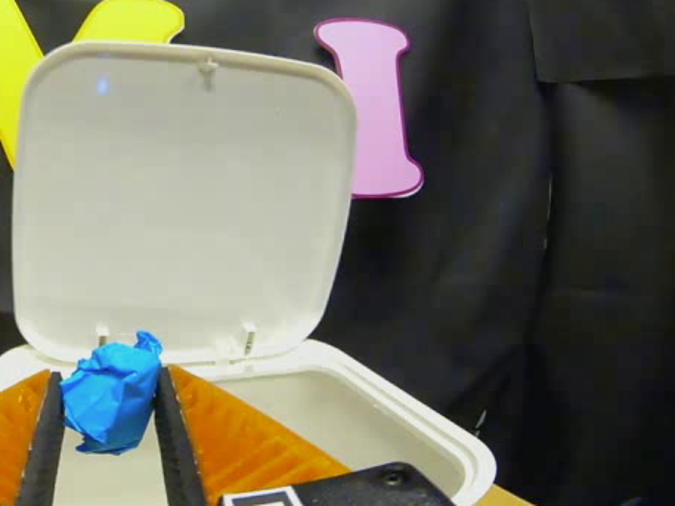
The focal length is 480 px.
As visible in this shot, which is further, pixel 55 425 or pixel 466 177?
pixel 466 177

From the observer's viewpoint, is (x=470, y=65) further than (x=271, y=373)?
Yes

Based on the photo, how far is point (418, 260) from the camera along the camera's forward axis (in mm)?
782

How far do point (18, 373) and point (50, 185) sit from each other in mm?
113

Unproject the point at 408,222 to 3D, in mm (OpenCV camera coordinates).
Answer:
(116, -51, 761)

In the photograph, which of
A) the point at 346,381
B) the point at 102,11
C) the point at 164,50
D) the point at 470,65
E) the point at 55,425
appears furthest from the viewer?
the point at 470,65

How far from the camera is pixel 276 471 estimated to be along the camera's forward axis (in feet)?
0.31

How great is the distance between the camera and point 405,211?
2.478 ft

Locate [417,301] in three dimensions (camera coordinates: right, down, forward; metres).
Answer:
(0.140, 0.093, 0.796)

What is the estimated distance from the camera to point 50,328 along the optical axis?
21.2 centimetres

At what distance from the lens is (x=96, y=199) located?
0.672 feet

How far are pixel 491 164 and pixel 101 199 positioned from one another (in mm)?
708

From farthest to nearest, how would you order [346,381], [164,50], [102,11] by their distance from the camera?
[102,11] → [346,381] → [164,50]

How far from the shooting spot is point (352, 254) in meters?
0.75

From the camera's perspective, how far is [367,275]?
29.99 inches

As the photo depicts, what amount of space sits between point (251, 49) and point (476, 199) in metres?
0.46

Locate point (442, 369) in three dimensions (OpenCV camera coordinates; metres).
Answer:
(0.207, 0.233, 0.825)

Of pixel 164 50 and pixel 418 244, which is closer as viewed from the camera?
pixel 164 50

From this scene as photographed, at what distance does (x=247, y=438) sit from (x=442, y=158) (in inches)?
28.11

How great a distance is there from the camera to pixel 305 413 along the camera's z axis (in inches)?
10.46

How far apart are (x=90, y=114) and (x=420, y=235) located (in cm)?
64.0

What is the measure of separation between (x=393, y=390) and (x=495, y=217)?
24.92 inches

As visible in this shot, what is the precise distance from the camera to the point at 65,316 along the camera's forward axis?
8.44 inches
